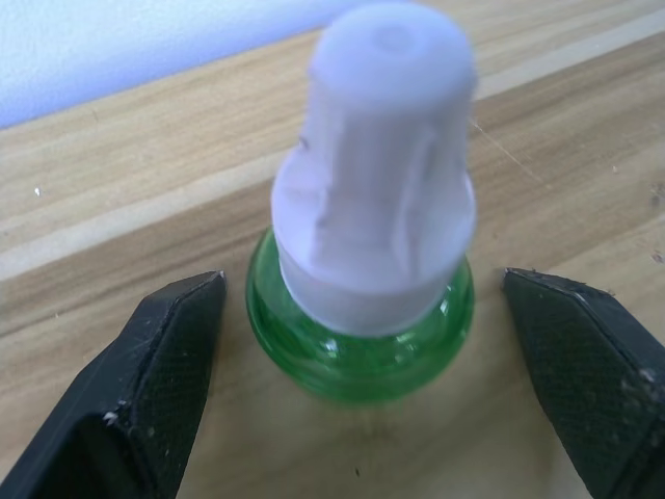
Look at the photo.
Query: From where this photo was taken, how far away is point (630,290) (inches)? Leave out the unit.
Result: 4.2
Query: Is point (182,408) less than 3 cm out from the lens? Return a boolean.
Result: false
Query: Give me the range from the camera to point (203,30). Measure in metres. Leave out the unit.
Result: 0.137
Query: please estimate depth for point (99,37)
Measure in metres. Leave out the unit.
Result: 0.128
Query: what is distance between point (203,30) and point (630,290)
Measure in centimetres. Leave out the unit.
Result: 15.1
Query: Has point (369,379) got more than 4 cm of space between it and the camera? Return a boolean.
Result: true
